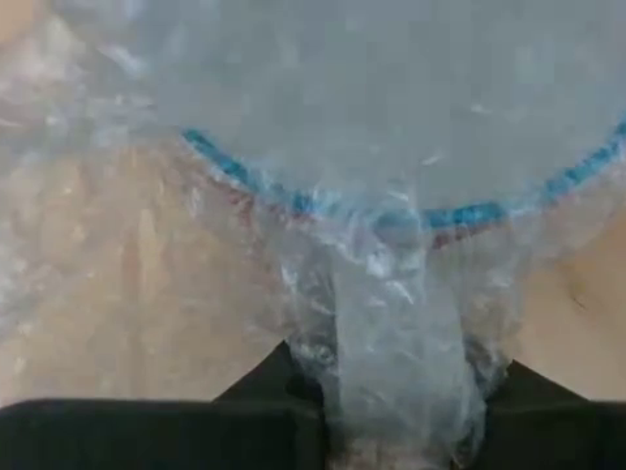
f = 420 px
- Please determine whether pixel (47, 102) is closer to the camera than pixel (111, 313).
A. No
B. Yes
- A
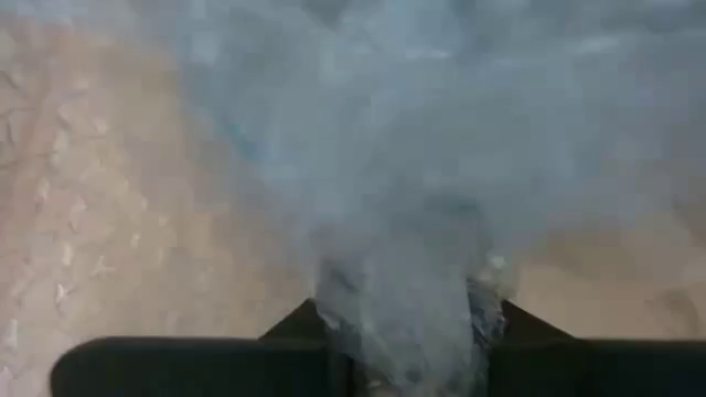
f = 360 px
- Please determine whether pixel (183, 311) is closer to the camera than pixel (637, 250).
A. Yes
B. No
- A
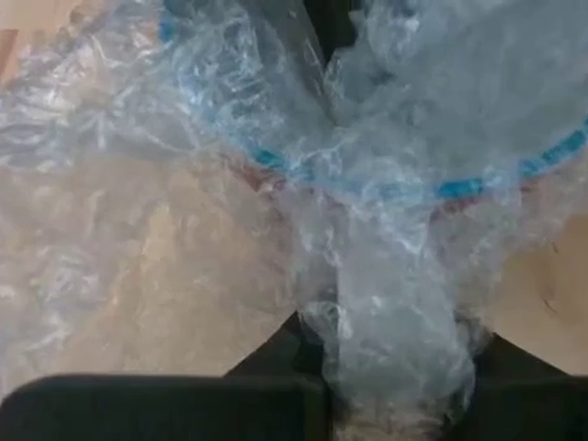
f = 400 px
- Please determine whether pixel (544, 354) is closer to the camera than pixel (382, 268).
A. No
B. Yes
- A
